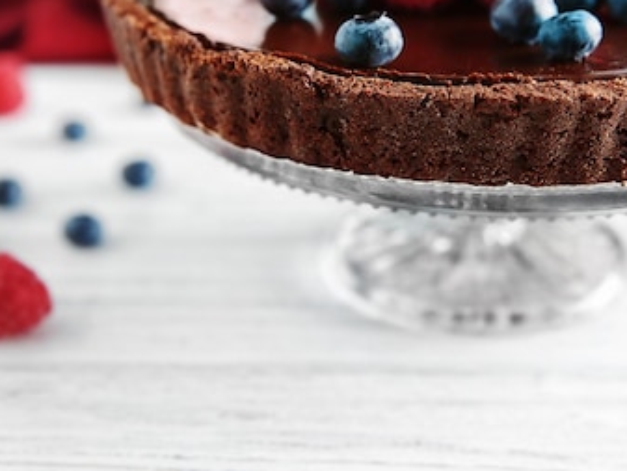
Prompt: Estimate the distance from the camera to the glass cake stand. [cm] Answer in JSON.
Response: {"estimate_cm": 55.9}

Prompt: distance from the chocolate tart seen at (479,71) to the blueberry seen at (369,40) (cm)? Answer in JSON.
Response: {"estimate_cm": 2.7}

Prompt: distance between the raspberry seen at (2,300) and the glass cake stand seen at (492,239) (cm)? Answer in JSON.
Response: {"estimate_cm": 13.8}

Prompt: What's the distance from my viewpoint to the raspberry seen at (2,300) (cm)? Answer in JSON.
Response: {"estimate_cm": 50.9}

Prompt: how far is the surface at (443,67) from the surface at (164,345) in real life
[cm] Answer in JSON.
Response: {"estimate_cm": 10.5}

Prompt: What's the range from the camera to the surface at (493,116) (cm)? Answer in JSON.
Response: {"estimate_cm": 46.2}

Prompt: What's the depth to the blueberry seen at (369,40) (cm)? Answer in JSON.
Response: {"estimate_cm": 47.2}

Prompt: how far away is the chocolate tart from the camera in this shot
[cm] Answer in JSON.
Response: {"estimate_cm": 47.4}

